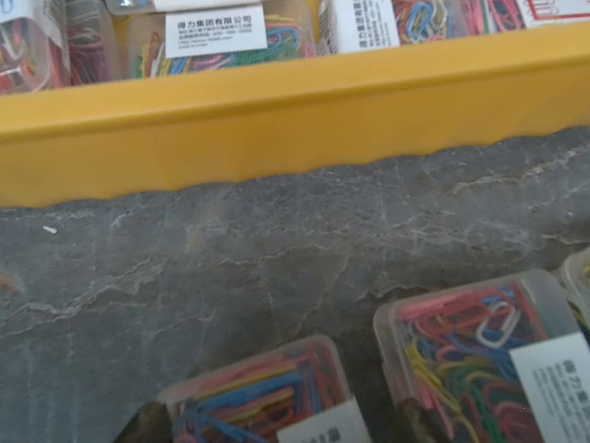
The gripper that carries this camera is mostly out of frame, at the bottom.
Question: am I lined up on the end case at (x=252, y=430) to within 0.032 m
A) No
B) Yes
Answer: B

